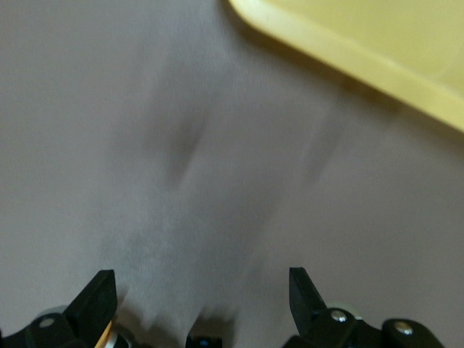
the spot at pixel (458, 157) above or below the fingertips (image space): Above
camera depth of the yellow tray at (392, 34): 18.1 cm
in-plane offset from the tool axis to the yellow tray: Right by 11.6 cm, up by 13.8 cm
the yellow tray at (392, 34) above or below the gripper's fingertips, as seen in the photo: Above
